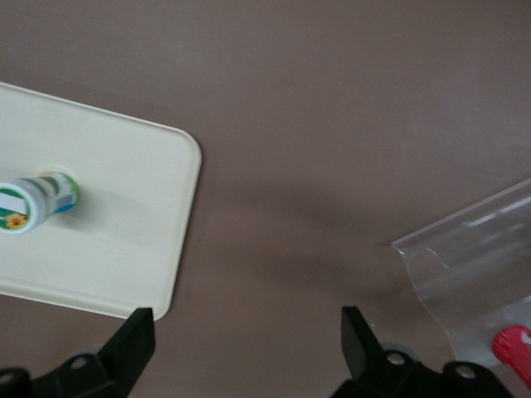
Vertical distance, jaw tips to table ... 10.4 inches
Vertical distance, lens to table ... 15.9 inches
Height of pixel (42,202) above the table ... 2.9 inches
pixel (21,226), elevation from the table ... 3.3 inches
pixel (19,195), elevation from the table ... 3.4 inches
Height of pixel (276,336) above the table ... 0.0 inches
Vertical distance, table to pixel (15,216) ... 3.4 inches
